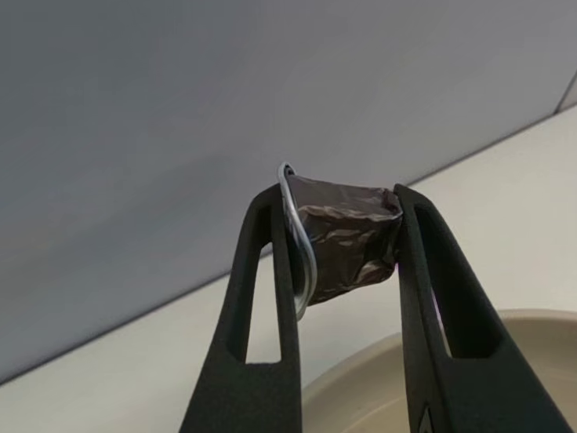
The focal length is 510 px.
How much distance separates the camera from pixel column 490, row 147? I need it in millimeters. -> Estimated at 247 mm.
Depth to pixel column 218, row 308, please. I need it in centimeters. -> Around 20.0 cm.
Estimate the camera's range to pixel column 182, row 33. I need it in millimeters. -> 121 mm.
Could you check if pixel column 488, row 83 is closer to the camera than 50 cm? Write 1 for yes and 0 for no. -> 1
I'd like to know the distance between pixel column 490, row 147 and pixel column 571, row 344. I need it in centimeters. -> The distance is about 11.3 cm.
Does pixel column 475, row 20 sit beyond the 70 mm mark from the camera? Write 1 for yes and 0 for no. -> 1
